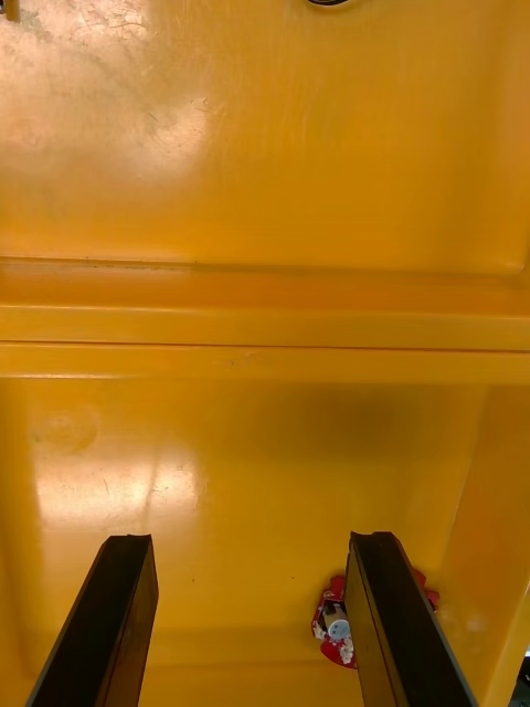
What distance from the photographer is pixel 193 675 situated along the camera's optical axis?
32.4 centimetres

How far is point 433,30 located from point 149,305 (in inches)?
7.02

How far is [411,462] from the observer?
0.898ft

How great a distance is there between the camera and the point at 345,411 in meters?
0.258

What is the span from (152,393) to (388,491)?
0.163 meters

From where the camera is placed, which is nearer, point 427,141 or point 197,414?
point 427,141

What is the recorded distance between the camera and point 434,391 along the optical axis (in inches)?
10.12

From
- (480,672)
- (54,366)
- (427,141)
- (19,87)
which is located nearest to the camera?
(54,366)

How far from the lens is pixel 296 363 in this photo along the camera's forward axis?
175 millimetres

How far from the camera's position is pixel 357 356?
17.6 cm

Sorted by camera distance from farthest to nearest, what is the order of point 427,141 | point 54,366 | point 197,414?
point 197,414 → point 427,141 → point 54,366

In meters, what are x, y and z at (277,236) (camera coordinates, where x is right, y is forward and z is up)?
(0.012, 0.221, 0.054)

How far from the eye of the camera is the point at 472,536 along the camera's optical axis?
27.8 centimetres

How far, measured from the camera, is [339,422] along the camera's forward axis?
260 millimetres

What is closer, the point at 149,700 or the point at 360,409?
the point at 360,409

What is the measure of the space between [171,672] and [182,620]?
54 millimetres

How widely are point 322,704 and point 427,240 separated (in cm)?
33.7

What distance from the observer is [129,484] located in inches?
10.41

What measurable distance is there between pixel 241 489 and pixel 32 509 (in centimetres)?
12.9

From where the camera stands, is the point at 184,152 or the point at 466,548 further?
the point at 466,548

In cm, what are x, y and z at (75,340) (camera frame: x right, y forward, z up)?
(-6.8, 16.5, 0.1)

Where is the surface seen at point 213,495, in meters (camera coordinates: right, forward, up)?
(-0.026, 0.272, -0.096)

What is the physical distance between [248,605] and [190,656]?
0.066 metres
